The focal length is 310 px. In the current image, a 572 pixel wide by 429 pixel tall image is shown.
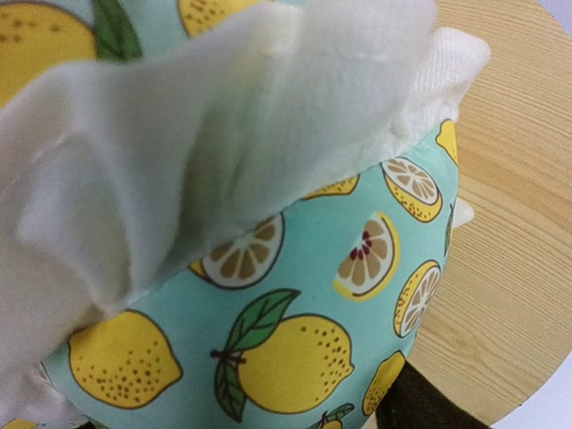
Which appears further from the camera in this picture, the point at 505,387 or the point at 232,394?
the point at 505,387

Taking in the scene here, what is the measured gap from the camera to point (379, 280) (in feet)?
0.22

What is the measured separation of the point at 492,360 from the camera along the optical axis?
0.12 m

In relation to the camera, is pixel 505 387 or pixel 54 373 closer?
pixel 54 373

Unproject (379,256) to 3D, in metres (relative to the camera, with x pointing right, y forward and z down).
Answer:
(0.023, 0.069, 0.009)

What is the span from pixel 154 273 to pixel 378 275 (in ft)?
0.17

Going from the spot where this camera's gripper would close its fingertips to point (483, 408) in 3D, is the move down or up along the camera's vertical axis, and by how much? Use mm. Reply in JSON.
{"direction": "down", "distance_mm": 65}

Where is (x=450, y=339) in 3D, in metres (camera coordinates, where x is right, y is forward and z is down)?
(0.094, 0.142, 0.068)

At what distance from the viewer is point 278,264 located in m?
0.06

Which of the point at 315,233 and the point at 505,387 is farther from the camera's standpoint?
the point at 505,387

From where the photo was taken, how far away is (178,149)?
63mm

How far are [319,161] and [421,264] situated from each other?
0.04 m

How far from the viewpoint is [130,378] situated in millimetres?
52

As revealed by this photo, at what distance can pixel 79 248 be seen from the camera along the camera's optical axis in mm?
53

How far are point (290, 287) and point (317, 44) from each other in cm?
6.3

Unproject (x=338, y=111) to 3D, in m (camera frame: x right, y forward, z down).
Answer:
(0.016, 0.078, -0.028)

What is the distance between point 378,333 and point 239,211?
0.04 metres

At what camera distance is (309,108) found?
7.6 centimetres

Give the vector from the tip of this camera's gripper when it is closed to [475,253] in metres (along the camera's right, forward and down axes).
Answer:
(0.090, 0.028, -0.034)

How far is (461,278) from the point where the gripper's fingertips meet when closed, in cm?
9.8

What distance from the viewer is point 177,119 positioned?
0.203 ft

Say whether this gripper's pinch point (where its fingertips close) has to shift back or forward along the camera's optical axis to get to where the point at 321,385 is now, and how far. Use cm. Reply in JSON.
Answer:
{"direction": "back", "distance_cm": 3.5}

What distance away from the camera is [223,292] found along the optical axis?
0.201ft

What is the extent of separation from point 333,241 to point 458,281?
0.10m
